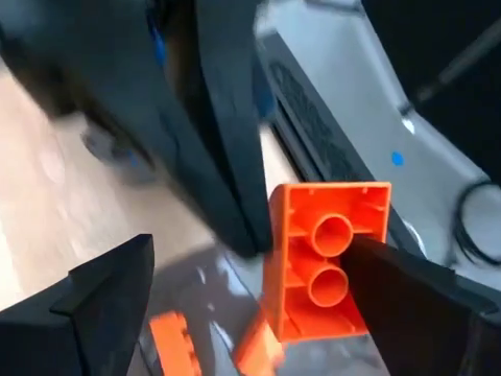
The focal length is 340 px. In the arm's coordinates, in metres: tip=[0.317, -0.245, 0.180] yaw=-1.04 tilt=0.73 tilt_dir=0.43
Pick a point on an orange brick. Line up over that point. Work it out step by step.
Orange brick: at (325, 260)
Where the gripper would land: (251, 246)
Error right in the image ≈ 0.023 m
Error up in the image ≈ -0.004 m
Image right, in the arm's axes = (cos(yaw), sin(yaw)) = (cos(-1.04), sin(-1.04)) = (0.506, -0.862)
Image up, in the arm's axes = (-sin(yaw), cos(yaw)) = (0.862, 0.506)
Move = error right * image right + error up * image up = 0.023 * (0.506, -0.862) + (-0.004) * (0.862, 0.506) = (0.008, -0.022) m
Target = tip + move = (0.317, -0.245) + (0.008, -0.022) = (0.325, -0.267) m
Length of the move = sqrt(0.008^2 + (-0.022)^2) = 0.023 m
Lined up before moving (within 0.02 m)? 0.023 >= 0.02, so no
